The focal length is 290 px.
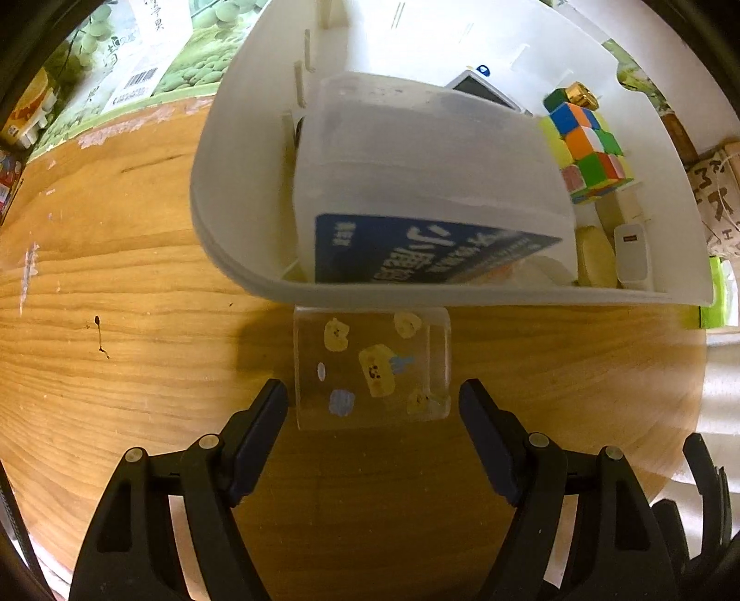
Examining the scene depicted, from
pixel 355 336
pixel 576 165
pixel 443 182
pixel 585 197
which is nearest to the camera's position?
pixel 443 182

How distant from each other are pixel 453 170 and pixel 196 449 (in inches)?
3.74

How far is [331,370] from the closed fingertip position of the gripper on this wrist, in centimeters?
3.8

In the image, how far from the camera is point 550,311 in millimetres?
152

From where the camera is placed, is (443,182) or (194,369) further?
(194,369)

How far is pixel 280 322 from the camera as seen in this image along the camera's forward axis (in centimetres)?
12.4

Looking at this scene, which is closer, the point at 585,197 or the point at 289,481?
the point at 289,481

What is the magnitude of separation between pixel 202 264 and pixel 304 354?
0.235ft

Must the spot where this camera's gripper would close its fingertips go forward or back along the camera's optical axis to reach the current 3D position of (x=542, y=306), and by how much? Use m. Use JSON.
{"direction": "forward", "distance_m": 0.021}

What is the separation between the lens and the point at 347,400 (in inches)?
3.86

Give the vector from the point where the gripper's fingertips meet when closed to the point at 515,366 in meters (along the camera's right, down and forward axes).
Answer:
(0.082, -0.002, 0.014)

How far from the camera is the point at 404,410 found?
0.102 m

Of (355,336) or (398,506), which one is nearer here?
(355,336)

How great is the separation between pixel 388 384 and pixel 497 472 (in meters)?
0.050

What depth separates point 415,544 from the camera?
4.92 inches

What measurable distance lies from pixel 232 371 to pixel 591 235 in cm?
23.0

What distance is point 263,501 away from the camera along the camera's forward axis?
0.371 feet

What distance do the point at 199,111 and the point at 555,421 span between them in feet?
0.998

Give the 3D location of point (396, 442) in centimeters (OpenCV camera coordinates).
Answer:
(1.3, 6.5, 12.8)

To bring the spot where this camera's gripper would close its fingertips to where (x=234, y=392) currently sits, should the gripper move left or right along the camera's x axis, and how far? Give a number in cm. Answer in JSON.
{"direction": "left", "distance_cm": 6.2}

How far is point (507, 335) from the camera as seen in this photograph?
14.4 centimetres

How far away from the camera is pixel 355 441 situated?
125mm

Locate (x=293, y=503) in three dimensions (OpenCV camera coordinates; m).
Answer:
(-0.039, 0.098, 0.116)

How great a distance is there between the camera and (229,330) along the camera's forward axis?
0.119 m

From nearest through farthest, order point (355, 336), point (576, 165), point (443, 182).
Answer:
1. point (443, 182)
2. point (355, 336)
3. point (576, 165)

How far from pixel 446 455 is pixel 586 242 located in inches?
6.27

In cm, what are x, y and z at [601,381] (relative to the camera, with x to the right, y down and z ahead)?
(17.8, 5.6, 16.0)
